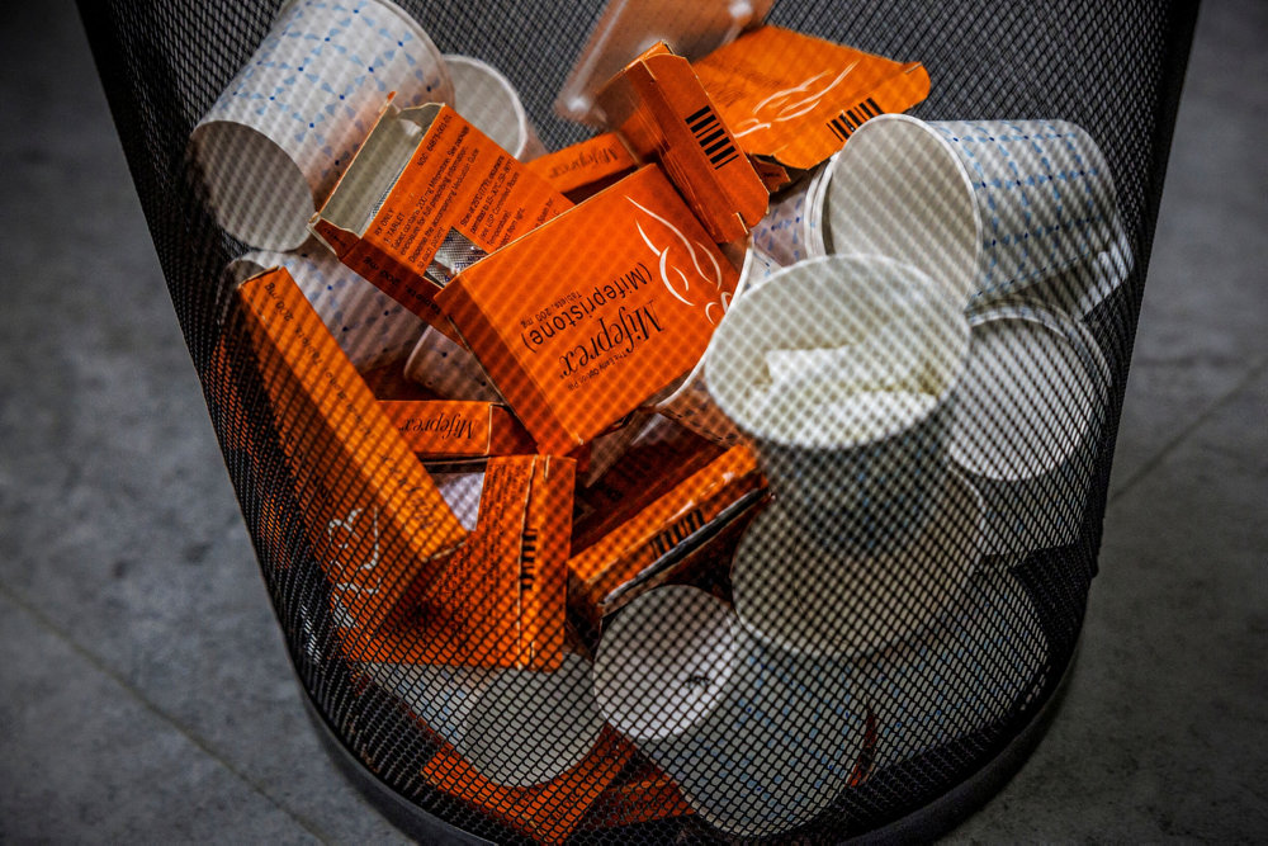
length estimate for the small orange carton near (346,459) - 0.091 m
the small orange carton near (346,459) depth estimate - 0.419 m
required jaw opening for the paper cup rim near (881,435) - 0.063 m
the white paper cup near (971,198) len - 0.075 m
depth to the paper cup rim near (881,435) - 0.388 m
